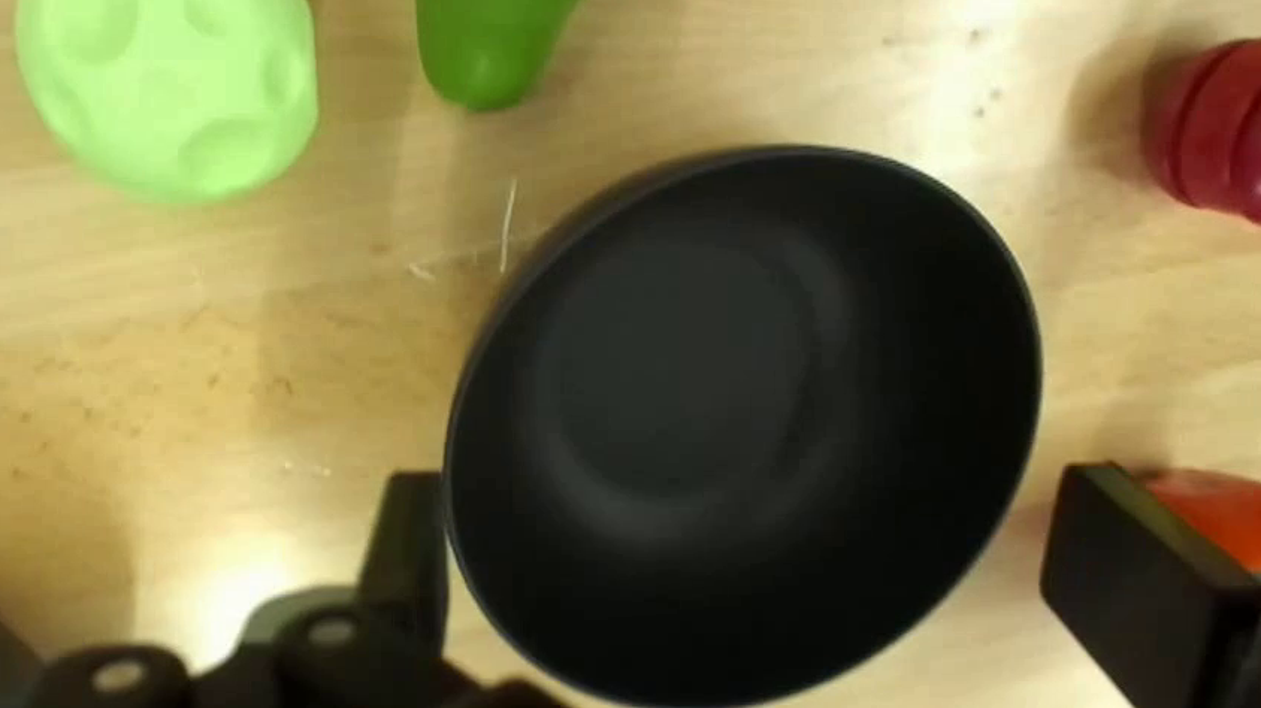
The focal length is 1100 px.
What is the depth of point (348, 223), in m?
0.305
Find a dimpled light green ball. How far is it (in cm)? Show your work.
Location: (162, 24)
Opposite edges: (23, 71), (314, 71)
Size in pixels = 314 - 23 = 291 px
Actual size ~ 5.8 cm
Depth = focal length * actual size / size in pixels = 1100 * 5.8 / 291 = 21.9 cm
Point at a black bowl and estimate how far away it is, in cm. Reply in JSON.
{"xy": [740, 438], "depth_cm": 35.4}
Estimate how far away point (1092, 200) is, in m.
0.348
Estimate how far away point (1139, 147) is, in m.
0.344
